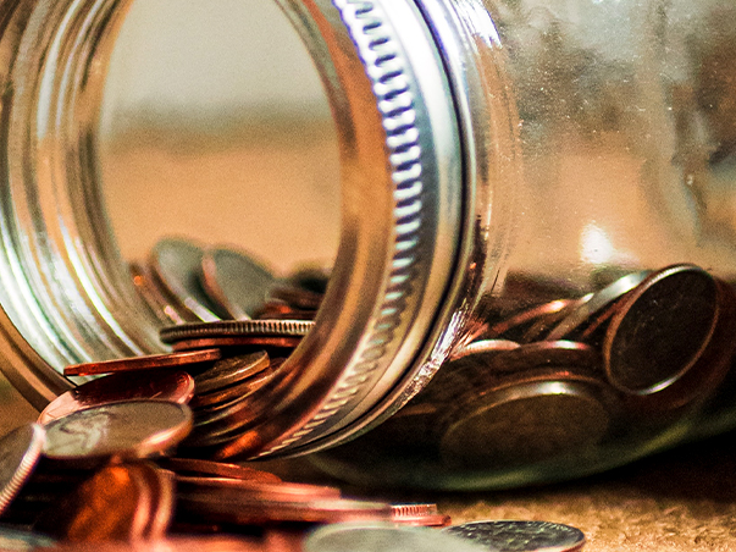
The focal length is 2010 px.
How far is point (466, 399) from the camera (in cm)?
25.7
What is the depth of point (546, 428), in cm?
26.1
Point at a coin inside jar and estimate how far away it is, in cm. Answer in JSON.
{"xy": [117, 432], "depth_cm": 23.0}
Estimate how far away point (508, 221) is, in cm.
24.8
